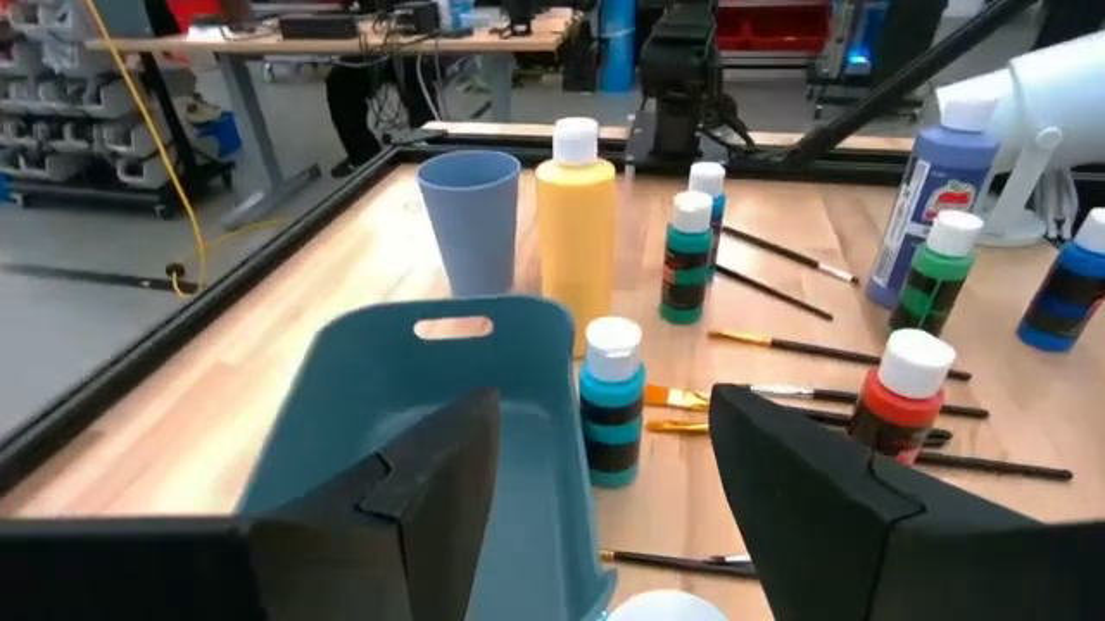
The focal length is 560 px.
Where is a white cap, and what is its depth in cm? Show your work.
Location: (919, 356)
Opposite edges: (899, 393), (929, 335)
Apparent size = √((929 - 899)² + (393 - 335)²) = 65 px
True size ≈ 3.1 cm
Distance = focal length · true size / apparent size = 560 · 3.1 / 65 = 26.7 cm
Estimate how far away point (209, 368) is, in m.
0.413
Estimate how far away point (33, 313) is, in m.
2.040
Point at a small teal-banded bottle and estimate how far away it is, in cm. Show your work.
Location: (612, 371)
Opposite edges: (580, 401), (643, 401)
Apparent size = 643 - 580 = 63 px
True size ≈ 3.1 cm
Distance = focal length · true size / apparent size = 560 · 3.1 / 63 = 27.6 cm
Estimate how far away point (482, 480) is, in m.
0.092
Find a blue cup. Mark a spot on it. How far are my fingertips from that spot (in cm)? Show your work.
Where the fingertips would meet: pixel (608, 413), depth ≈ 11.0 cm
Blue cup: pixel (477, 230), depth ≈ 43.1 cm
Ahead = object depth - fingertip depth = 43.1 - 11.0 = 32.1 cm
Right of the fingertips ≈ -7.1 cm
Down from the fingertips ≈ -8.5 cm
Distance = √(ahead² + right² + down²) = √(32.1² + (-7.1)² + (-8.5)²) = 34.0 cm
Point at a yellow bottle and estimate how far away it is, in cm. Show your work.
Location: (577, 190)
Opposite edges: (539, 237), (613, 237)
Apparent size = 613 - 539 = 74 px
True size ≈ 4.8 cm
Distance = focal length · true size / apparent size = 560 · 4.8 / 74 = 36.3 cm
